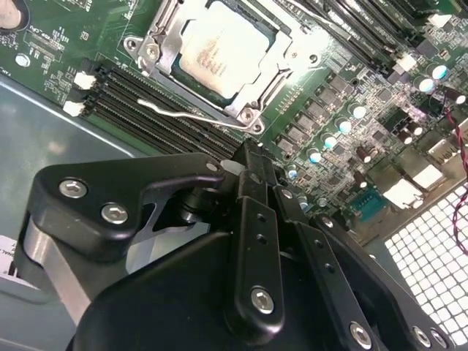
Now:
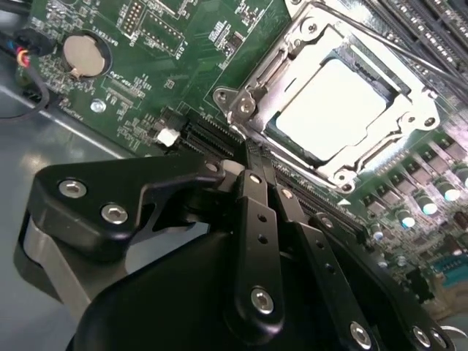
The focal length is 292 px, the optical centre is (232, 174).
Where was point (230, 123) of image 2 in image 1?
[141, 69]
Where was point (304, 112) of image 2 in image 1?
[201, 53]
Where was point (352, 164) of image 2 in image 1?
[255, 104]
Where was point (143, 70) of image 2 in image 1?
[59, 23]
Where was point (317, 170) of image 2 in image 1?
[225, 110]
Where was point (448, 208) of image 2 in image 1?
[350, 144]
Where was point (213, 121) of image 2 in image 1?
[128, 70]
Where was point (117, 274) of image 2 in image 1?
on the gripper
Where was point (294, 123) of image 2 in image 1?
[194, 64]
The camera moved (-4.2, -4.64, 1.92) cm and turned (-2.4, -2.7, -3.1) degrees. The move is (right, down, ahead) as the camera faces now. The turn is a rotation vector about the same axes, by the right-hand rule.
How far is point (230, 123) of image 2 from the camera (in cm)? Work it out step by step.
Same point in image 1: (141, 69)
Lens distortion: small
Without the rotation = (141, 69) rotated by (2.4, 2.7, 3.1) degrees = (161, 52)
Disparity in y = 52 - 123 = -71 px
Pixels from centre = 52 - 174 = -122 px
Depth = (focal length * move down - pixels from centre * move ahead) / disparity = (292 * (-4.64) - (-122) * 1.92) / (-71) = (-1354.88 - (-234.24)) / (-71) = -1120.64 / (-71) = 15.8 cm
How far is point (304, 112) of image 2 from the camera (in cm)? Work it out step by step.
Same point in image 1: (201, 53)
Lens distortion: small
Without the rotation = (201, 53) rotated by (2.4, 2.7, 3.1) degrees = (221, 38)
Disparity in x = 221 - 304 = -83 px
Pixels from centre = 221 - 232 = -11 px
Depth = (focal length * move right - pixels from centre * move ahead) / disparity = (292 * (-4.2) - (-11) * 1.92) / (-83) = (-1226.4 - (-21.12)) / (-83) = -1205.28 / (-83) = 14.5 cm
